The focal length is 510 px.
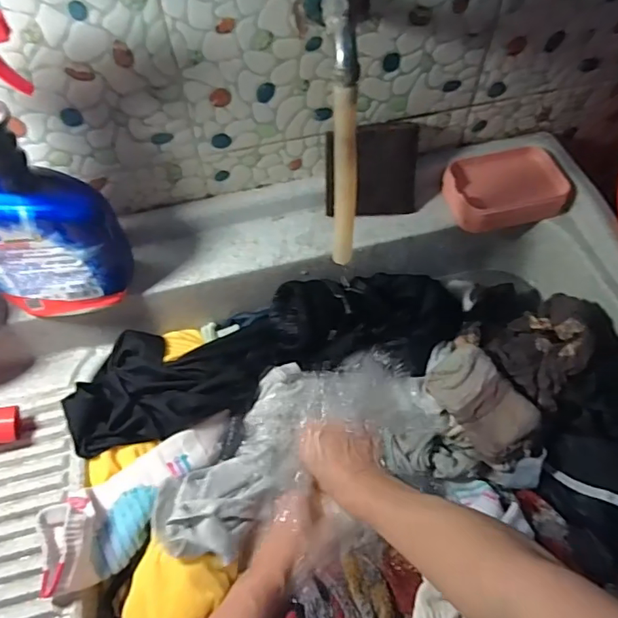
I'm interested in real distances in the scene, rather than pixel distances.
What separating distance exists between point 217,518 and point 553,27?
1.880 feet

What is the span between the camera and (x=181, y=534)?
461 millimetres

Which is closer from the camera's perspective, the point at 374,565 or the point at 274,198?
the point at 374,565

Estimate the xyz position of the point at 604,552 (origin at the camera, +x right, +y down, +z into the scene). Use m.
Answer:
(0.265, 0.218, 0.459)

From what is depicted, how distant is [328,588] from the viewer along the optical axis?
0.439m

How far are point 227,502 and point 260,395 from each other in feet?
0.388

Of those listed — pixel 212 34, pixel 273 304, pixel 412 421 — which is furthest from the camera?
pixel 273 304

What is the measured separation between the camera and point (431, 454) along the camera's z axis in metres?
0.513

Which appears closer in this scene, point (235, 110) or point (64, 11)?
point (64, 11)

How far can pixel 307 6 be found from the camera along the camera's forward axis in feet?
1.404

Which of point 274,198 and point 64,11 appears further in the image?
point 274,198

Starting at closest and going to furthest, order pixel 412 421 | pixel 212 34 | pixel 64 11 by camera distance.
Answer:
pixel 64 11 < pixel 212 34 < pixel 412 421

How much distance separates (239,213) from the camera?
568mm

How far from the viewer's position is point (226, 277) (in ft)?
1.820

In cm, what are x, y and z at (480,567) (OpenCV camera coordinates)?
(11.6, 17.4, 34.6)

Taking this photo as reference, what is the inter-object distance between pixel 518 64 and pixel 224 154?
31.9cm

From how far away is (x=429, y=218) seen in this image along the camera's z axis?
58.5 centimetres

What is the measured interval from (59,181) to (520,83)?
478mm

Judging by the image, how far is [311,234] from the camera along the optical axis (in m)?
0.576

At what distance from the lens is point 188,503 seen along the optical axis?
476mm

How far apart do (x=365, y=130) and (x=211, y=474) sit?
0.382 meters

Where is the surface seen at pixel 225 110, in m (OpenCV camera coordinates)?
(-0.080, -0.190, 0.489)

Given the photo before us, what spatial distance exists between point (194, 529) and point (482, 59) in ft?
1.746
